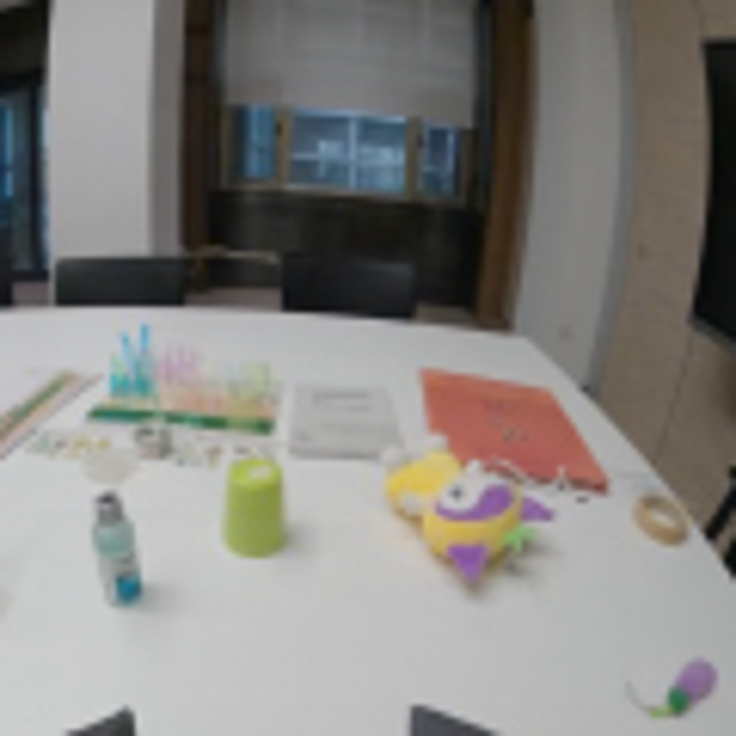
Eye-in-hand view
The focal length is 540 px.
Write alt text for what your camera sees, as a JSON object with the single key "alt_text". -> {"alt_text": "A white table in a meeting room holding a bottle, a cup, a plush toy, a roll of tape and assorted craft-like items, with chairs and a window behind."}
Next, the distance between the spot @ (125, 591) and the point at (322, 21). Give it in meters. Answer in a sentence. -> The actual distance between the spot @ (125, 591) and the point at (322, 21) is close to 5.167 m.
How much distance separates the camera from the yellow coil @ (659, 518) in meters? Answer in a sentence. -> The estimated depth of the yellow coil @ (659, 518) from the camera is 0.726 m.
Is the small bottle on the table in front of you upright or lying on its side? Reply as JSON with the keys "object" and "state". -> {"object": "bottle", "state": "upright"}
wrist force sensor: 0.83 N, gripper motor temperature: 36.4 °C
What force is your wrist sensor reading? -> 0.83 N
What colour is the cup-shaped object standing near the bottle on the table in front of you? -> Lime green
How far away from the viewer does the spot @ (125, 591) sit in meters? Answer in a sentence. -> The camera depth at the spot @ (125, 591) is 0.439 m.
